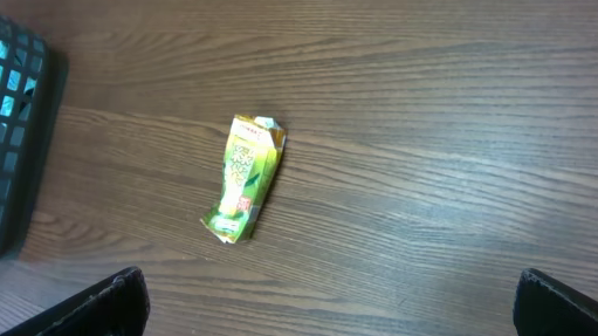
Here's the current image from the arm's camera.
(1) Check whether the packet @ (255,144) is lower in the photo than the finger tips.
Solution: No.
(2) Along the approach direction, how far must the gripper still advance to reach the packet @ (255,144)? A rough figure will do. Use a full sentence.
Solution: The fingertips would draw even with the packet @ (255,144) after a forward move of 0.31 meters.
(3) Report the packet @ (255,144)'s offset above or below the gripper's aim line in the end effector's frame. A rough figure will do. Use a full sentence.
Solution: The TCP, moving up or down in the end effector's frame to center on the packet @ (255,144), needs to go 0.10 meters down.
